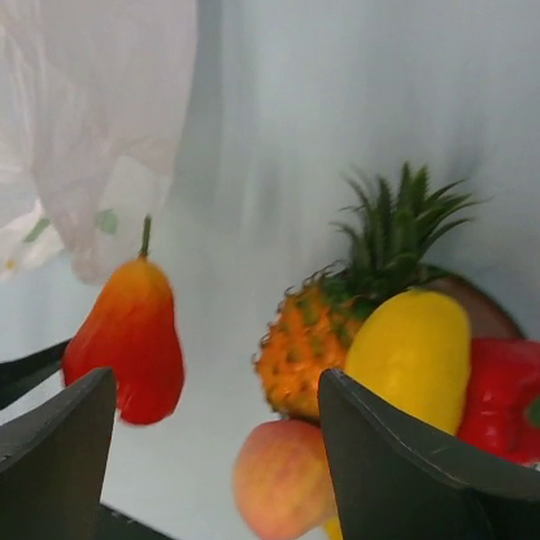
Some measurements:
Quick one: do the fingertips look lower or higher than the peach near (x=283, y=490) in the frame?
Higher

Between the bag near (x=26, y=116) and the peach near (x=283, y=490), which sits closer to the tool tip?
The peach

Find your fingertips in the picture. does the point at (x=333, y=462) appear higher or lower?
Lower

